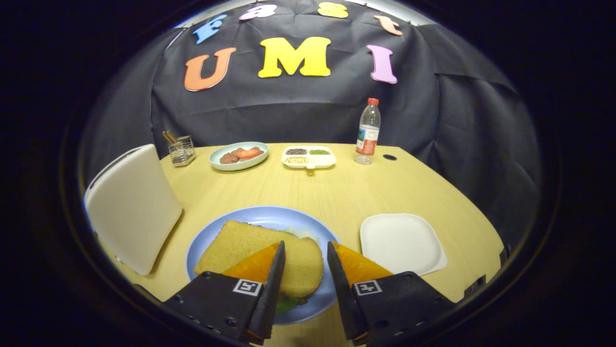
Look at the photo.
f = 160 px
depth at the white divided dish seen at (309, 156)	47.9 centimetres
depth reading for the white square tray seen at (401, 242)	19.6 centimetres
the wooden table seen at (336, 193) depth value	33.1 centimetres
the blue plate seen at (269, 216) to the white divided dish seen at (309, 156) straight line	28.9 centimetres
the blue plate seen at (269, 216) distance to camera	23.5 centimetres
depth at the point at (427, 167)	48.9 centimetres
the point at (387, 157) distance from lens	55.4 centimetres
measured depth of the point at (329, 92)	65.3 centimetres
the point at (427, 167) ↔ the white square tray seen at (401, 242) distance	45.8 centimetres
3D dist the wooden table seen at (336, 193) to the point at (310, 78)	65.1 centimetres
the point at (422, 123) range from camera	71.6 centimetres
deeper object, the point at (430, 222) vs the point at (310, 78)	the point at (310, 78)
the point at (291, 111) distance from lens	68.0 centimetres
